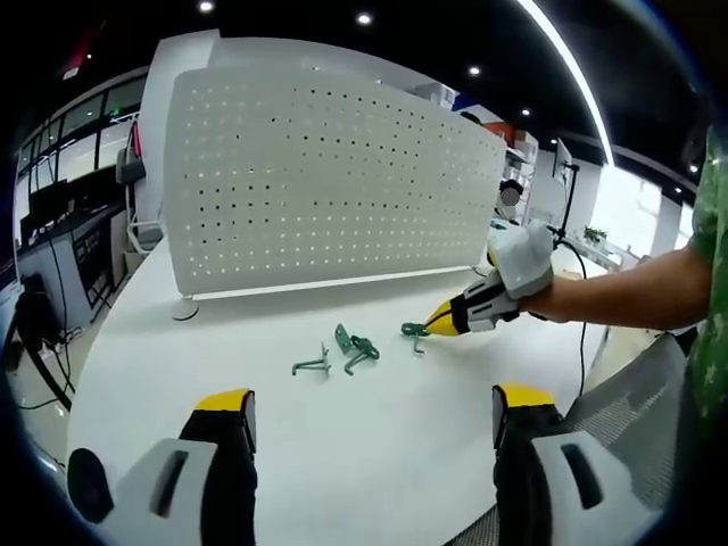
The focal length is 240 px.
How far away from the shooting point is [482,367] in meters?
0.292

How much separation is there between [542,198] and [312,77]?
217.57 inches

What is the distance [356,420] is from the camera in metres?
0.209

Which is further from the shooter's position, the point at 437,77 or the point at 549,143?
the point at 549,143

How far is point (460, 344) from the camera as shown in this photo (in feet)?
1.100

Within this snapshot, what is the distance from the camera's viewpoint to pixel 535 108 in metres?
2.684

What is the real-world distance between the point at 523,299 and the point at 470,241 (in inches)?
14.64

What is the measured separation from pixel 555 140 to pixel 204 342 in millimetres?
6204

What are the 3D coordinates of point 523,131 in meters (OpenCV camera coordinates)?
(3.143, -3.014, 3.481)

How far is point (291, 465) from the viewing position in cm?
15.2

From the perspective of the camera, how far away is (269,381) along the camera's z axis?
232 millimetres

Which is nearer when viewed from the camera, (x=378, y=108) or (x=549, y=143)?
(x=378, y=108)

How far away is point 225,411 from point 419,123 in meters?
0.471

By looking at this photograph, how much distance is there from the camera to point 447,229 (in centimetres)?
52.1

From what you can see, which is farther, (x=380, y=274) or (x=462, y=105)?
(x=462, y=105)

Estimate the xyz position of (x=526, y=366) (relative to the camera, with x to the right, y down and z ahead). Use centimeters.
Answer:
(23.9, 13.5, 29.5)

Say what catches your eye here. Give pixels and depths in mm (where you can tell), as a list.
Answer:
- white table [375, 455]: 175 mm
- hook [414, 331]: 336 mm
- large white perforated mounting plate [330, 182]: 355 mm
- grey mesh chair [637, 387]

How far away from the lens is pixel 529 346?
33.9 centimetres
